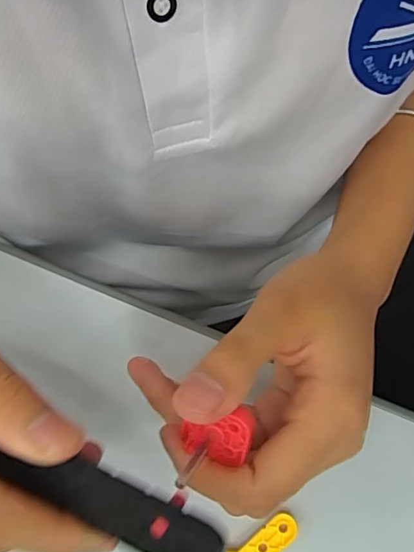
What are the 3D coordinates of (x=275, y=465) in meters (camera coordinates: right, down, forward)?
(0.024, 0.065, 0.171)

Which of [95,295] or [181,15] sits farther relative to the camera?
[95,295]

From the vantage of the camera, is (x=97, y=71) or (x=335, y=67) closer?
(x=97, y=71)

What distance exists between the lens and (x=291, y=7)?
0.19 m

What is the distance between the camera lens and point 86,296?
0.28 m

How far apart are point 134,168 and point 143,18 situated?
0.07m

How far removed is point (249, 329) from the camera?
0.18 metres

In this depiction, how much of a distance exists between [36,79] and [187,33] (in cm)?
5.8

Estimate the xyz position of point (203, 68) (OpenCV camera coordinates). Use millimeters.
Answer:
(-1, -83, 200)

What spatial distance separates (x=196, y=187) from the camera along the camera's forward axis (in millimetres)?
259

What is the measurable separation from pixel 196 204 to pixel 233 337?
0.11 m

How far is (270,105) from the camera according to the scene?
220mm

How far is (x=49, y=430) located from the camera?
15.2cm

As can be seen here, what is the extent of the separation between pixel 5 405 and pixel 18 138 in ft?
0.36

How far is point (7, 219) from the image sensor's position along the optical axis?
28.3 cm

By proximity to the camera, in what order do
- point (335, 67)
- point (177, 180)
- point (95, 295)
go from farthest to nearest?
1. point (95, 295)
2. point (177, 180)
3. point (335, 67)

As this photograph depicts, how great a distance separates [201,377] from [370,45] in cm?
14.9

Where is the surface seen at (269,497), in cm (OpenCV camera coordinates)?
(2.2, 7.6, 16.9)

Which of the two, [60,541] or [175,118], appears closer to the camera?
[60,541]

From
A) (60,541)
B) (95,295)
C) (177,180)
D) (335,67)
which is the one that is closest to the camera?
(60,541)

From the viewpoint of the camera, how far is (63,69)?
178 mm

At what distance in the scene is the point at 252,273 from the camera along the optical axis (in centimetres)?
36.0

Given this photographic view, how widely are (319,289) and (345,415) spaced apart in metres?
0.05
